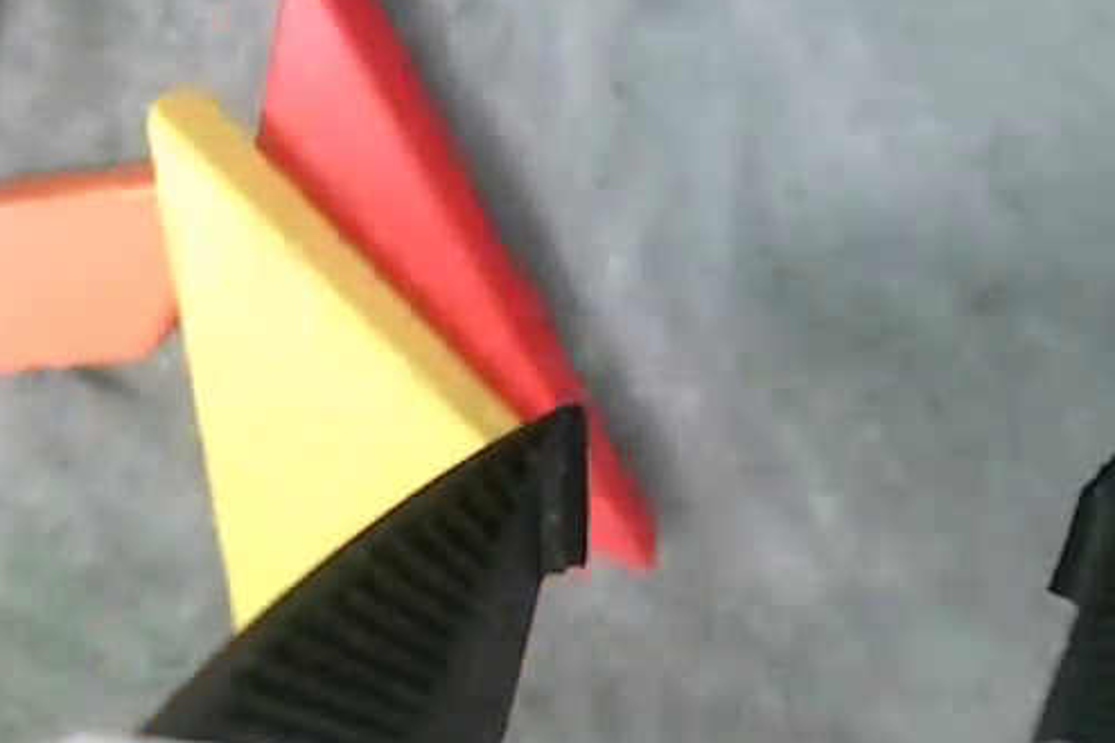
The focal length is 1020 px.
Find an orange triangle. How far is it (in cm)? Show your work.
Location: (32, 274)
Endpoints: (22, 178), (43, 367)
Size in pixels = sqrt((43 - 22)^2 + (367 - 178)^2) = 190 px
Real size ≈ 2.8 cm
Depth = focal length * real size / size in pixels = 1020 * 2.8 / 190 = 15.0 cm
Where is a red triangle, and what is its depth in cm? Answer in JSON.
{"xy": [353, 132], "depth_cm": 12.6}
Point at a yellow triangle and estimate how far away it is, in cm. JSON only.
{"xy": [335, 403], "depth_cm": 14.0}
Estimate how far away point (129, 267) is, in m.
0.138
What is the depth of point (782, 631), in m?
0.171
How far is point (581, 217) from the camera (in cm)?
13.6
